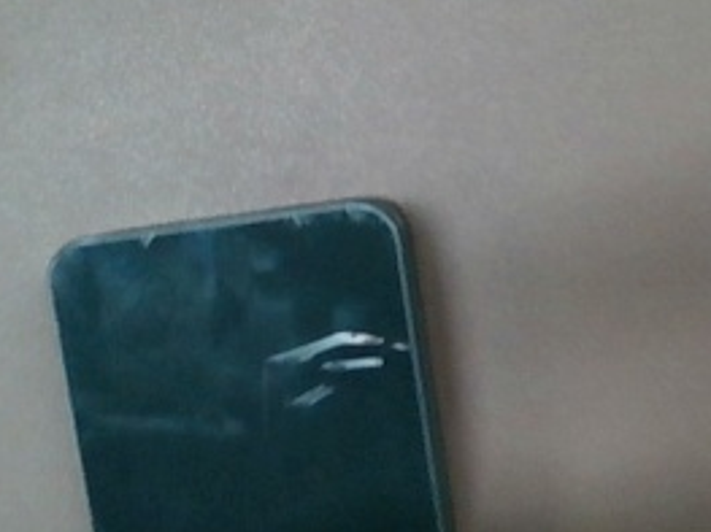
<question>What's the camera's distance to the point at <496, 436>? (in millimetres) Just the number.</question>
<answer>215</answer>
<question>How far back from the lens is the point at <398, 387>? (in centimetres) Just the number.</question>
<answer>20.3</answer>
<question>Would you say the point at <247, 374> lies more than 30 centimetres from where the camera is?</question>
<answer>Nope.</answer>
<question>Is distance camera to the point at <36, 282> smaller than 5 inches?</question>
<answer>Nope.</answer>
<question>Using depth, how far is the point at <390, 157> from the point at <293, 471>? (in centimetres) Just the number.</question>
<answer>6.6</answer>
